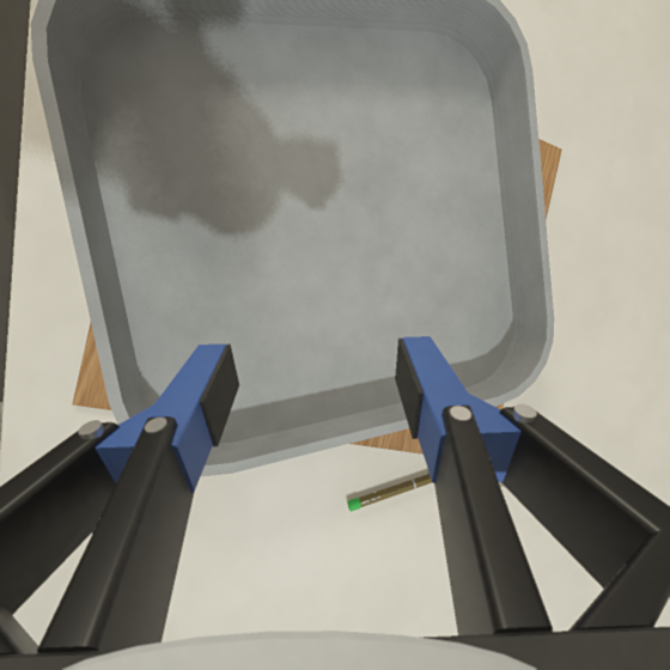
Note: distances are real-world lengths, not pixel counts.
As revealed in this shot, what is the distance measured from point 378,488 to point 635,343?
303 mm

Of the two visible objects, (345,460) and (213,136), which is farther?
(345,460)

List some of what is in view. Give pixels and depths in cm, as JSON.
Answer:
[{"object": "pencil", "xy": [388, 492], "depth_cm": 27.0}, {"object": "tray", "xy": [300, 202], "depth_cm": 24.1}]

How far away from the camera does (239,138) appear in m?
0.229

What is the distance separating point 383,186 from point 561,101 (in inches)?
7.79

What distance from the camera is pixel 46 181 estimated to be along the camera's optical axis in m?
0.208

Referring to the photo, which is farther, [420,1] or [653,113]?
[653,113]

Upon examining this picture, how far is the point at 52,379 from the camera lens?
21.5 centimetres

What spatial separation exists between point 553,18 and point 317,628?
562 millimetres

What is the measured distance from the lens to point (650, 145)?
1.067 ft

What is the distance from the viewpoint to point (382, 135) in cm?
25.3

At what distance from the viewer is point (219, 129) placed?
0.739 ft

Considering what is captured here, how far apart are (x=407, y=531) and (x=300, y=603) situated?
104mm

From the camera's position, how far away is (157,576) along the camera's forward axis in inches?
2.40

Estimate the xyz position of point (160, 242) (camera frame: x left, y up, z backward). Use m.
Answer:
(0.117, 0.062, -0.221)

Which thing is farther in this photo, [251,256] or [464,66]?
[464,66]

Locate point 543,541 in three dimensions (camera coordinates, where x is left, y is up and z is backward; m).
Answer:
(-0.205, -0.202, -0.322)

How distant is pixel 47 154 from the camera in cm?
20.8
